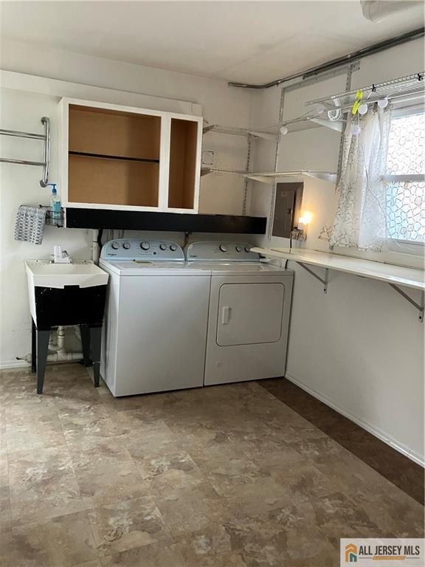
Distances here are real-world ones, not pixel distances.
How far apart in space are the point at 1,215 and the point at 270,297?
205 centimetres

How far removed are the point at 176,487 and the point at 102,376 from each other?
4.66 ft

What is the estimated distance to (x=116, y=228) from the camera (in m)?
3.31

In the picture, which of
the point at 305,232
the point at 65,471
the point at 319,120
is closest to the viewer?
the point at 65,471

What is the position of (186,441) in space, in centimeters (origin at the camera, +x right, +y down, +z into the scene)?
(-15, 90, 262)

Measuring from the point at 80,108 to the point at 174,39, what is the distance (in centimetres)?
86

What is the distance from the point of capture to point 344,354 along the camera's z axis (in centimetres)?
307

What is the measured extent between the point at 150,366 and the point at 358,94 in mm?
2107

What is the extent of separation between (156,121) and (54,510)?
2660 mm

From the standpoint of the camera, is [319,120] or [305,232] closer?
[319,120]

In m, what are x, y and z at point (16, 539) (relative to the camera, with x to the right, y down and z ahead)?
(-0.76, 1.00, 1.79)

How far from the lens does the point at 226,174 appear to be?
3990mm

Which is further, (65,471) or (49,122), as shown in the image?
(49,122)

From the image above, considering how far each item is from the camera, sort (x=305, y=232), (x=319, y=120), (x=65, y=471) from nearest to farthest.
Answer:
(x=65, y=471)
(x=319, y=120)
(x=305, y=232)

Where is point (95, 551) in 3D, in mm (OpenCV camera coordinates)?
(-448, 1025, 1760)

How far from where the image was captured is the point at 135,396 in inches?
124

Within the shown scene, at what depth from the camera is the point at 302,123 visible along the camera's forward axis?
3258 millimetres

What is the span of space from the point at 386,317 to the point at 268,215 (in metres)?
1.49

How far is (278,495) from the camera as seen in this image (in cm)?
217

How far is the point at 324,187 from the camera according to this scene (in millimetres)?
3211

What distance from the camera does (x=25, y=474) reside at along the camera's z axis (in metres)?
2.21

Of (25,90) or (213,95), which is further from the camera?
(213,95)

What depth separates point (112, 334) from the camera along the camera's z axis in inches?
123
